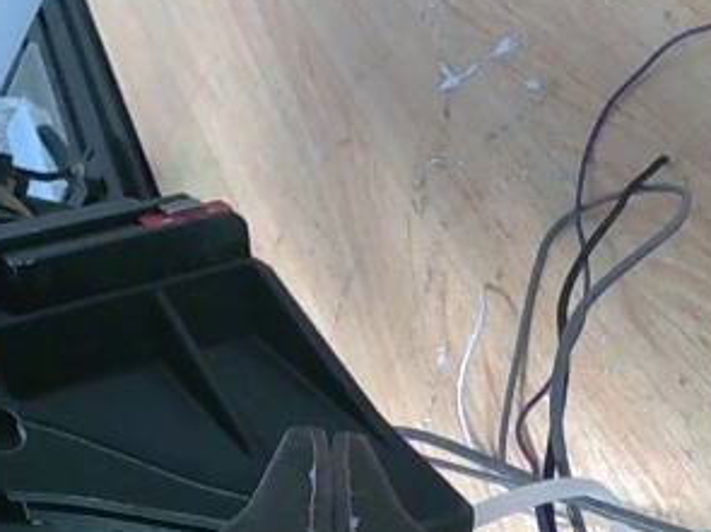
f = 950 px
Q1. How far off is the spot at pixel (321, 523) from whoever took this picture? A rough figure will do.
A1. ~10 cm

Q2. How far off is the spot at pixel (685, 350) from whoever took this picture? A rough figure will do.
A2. ~29 cm

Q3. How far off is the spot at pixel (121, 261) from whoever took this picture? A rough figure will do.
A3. ~19 cm

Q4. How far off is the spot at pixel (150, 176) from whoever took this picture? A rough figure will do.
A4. ~59 cm

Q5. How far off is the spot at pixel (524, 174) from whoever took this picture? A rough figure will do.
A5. ~35 cm

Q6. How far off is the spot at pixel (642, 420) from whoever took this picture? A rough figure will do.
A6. ~29 cm

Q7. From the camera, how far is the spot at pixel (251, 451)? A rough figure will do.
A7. ~16 cm

